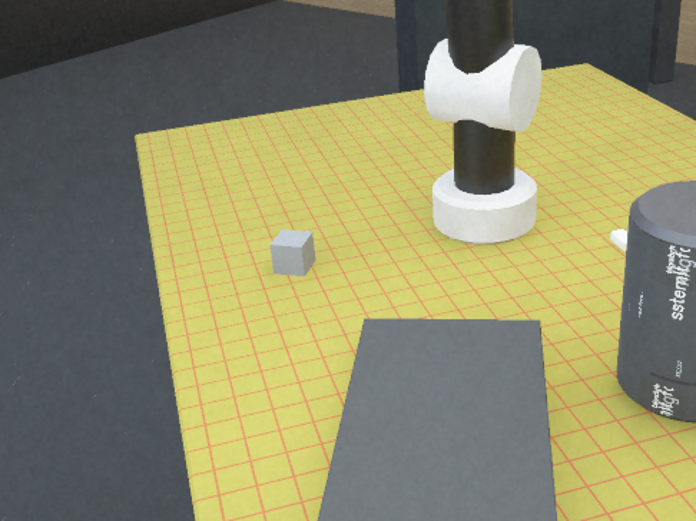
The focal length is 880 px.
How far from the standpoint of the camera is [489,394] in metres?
0.46

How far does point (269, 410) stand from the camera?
19.68 inches

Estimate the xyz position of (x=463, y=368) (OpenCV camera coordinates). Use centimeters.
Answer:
(6.4, 6.0, 48.5)

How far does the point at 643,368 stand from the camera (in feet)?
1.50

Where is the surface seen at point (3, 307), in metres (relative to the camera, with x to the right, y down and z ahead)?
(-0.737, 0.099, 1.912)

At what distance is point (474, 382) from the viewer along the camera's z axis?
1.553 ft

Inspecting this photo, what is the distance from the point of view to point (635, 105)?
0.88m

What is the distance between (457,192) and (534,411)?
0.783 feet

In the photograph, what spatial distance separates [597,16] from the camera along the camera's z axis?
6.440 ft

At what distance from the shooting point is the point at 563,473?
43.7cm

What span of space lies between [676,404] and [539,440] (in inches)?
3.23

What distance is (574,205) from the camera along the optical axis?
0.69 meters

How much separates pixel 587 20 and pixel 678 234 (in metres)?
1.68

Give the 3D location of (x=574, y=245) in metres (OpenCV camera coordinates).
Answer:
(0.165, -0.011, 0.638)

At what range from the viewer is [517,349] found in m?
0.50
